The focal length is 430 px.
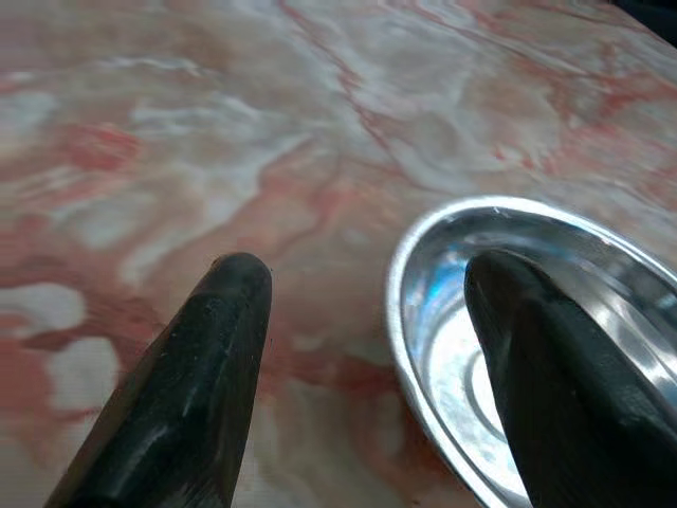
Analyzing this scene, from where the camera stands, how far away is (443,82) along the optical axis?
1.279 ft

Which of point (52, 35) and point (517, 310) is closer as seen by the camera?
point (517, 310)

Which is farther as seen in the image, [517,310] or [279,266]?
[279,266]

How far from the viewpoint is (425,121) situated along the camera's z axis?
13.11 inches

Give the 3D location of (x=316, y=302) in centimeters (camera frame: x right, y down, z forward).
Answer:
(-1.2, 2.0, 19.7)

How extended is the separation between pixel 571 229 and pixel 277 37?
30.6 cm

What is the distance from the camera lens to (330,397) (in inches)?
6.64

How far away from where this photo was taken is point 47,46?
0.286m

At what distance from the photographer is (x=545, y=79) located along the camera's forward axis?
1.489 feet

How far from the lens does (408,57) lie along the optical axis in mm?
409

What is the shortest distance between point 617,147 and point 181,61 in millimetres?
374

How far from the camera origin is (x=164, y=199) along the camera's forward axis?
0.715 feet

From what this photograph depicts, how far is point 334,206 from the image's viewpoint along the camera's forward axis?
0.243 metres

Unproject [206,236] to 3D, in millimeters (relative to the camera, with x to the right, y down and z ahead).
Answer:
(-66, -10, 208)

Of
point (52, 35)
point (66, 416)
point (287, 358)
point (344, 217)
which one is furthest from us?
point (52, 35)

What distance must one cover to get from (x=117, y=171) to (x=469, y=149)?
0.773 feet

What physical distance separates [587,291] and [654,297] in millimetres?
24

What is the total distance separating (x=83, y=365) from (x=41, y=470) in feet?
0.114

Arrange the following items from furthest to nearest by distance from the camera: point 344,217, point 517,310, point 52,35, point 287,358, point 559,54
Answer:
point 559,54, point 52,35, point 344,217, point 287,358, point 517,310

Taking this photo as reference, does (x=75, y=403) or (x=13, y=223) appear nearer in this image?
(x=75, y=403)

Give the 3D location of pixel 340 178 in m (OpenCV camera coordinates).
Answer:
(-0.002, -0.048, 0.261)

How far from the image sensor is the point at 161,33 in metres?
0.333

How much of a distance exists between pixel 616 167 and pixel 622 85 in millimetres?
220
